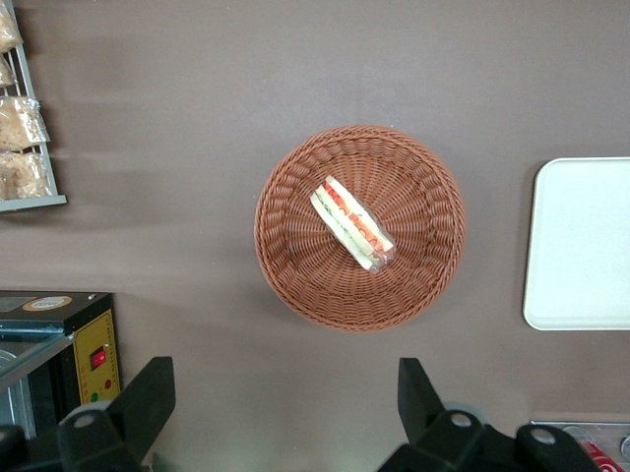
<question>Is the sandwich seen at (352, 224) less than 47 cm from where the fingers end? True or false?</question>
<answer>true</answer>
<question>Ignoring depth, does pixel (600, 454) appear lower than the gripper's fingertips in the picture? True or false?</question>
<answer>true</answer>
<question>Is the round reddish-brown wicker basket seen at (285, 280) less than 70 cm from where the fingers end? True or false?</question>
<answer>true</answer>
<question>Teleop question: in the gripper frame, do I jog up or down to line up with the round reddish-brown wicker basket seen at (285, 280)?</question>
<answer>down</answer>
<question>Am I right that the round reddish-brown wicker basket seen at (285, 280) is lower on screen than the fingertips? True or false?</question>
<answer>false</answer>
